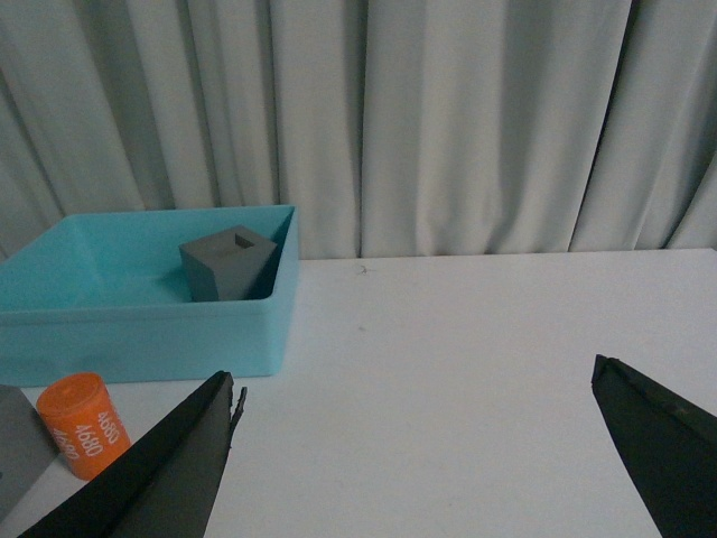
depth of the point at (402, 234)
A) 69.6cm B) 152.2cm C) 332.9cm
A
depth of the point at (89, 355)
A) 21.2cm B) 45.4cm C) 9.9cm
B
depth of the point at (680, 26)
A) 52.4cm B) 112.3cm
A
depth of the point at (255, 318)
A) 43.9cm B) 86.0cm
A
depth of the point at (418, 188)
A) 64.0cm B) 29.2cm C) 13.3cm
A
